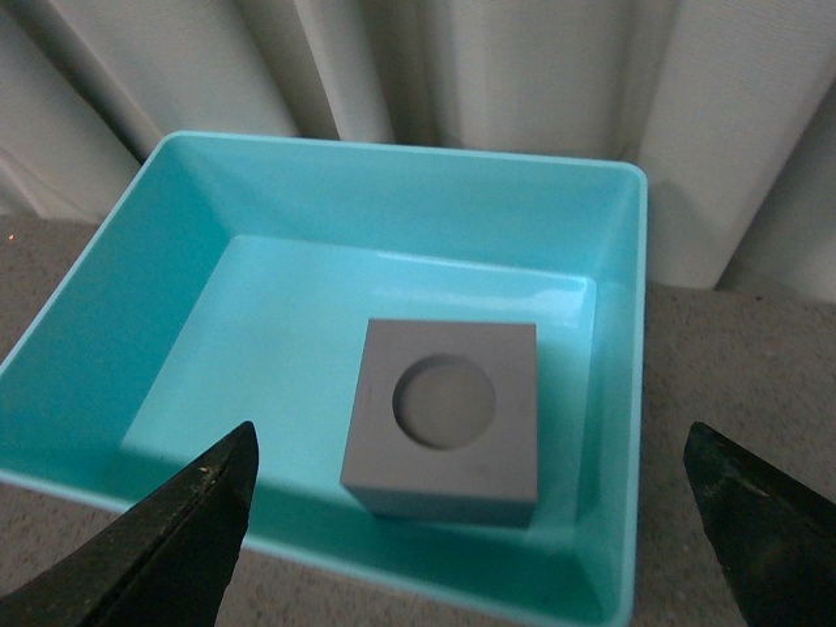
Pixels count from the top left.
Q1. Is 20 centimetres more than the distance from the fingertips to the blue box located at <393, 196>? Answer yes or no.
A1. No.

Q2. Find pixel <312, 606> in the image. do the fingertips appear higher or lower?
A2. Higher.

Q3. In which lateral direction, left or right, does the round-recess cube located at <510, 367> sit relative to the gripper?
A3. Right.

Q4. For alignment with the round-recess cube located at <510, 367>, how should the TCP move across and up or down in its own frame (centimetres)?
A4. Right 3.7 centimetres / down 8.2 centimetres.

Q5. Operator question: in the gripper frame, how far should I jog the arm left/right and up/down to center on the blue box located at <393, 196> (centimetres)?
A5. Left 2.6 centimetres / down 3.6 centimetres.

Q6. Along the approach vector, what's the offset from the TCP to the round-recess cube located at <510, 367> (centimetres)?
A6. 13.8 centimetres.

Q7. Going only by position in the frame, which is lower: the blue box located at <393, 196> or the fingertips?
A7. The fingertips.

